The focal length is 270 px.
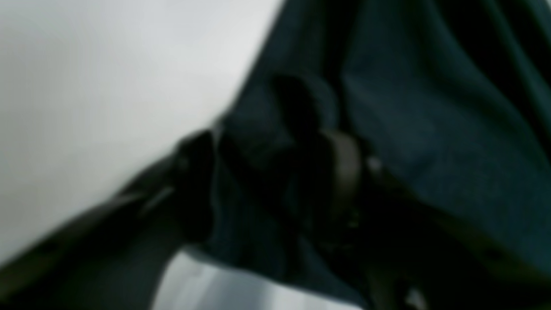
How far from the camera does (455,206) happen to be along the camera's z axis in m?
0.158

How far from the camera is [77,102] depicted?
105mm

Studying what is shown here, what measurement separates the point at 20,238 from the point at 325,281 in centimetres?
12.4

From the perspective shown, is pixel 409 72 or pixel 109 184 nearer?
pixel 109 184

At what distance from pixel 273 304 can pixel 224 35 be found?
0.127m

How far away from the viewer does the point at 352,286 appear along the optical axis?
130mm

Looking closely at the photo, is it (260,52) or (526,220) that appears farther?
(526,220)

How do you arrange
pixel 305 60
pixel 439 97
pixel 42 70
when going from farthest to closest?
pixel 439 97
pixel 305 60
pixel 42 70

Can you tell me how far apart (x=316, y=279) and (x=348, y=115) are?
80 mm

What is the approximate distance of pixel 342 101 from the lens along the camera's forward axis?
0.453ft

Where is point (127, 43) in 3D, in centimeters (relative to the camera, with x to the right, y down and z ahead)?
(-6.2, -4.6, 11.3)

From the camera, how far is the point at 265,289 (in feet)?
0.404

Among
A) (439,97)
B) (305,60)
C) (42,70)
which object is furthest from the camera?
(439,97)

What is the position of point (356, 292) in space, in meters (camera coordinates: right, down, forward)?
(0.039, 0.067, 0.132)

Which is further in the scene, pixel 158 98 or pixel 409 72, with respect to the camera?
pixel 409 72

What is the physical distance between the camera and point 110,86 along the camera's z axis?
0.359 ft

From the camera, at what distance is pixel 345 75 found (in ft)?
0.463

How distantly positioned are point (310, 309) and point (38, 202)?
0.125 meters

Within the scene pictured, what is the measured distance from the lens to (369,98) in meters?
0.145

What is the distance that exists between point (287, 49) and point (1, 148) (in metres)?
0.120

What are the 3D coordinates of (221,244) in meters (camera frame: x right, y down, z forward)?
(-0.023, 0.038, 0.114)

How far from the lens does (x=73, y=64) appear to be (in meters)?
0.106

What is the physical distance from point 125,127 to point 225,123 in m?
0.041
